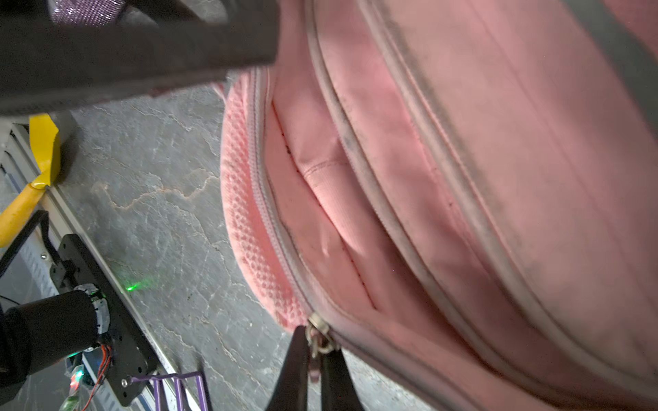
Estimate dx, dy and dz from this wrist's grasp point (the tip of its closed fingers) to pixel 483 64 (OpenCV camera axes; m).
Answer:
(0.069, -0.107, 0.003)

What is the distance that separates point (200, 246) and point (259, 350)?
103mm

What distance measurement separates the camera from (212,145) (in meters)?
0.21

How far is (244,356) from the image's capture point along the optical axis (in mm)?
203

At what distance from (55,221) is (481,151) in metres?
0.47

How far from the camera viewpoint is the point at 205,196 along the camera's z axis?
21.6 centimetres

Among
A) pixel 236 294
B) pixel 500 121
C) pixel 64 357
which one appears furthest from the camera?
pixel 64 357

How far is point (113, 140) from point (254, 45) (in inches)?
11.61

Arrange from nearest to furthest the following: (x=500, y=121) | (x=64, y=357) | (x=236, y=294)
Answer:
(x=500, y=121)
(x=236, y=294)
(x=64, y=357)

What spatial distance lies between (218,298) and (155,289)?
3.37 inches

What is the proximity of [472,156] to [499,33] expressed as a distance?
2.10 inches

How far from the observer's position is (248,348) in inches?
7.92

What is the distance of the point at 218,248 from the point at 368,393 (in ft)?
0.53

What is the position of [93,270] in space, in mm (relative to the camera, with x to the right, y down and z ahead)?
(-263, 71, 268)

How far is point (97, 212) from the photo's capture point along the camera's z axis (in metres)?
0.28

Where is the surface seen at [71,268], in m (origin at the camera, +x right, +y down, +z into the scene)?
(-0.296, 0.070, 0.275)

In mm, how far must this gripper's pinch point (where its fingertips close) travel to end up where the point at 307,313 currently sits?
17

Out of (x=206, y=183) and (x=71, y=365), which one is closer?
(x=206, y=183)

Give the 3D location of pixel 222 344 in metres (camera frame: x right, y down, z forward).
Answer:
(-0.088, 0.118, 0.211)

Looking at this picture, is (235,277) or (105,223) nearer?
(235,277)

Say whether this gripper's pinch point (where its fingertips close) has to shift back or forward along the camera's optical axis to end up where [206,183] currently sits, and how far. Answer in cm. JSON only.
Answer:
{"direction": "forward", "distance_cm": 12.0}

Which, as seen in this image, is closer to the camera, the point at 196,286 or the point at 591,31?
the point at 591,31

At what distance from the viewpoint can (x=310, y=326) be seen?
86mm

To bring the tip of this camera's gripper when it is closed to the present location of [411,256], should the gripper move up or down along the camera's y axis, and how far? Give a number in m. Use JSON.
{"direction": "up", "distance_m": 0.027}

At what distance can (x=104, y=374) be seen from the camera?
250 millimetres

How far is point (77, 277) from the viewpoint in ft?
0.90

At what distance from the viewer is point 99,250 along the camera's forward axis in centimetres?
27.6
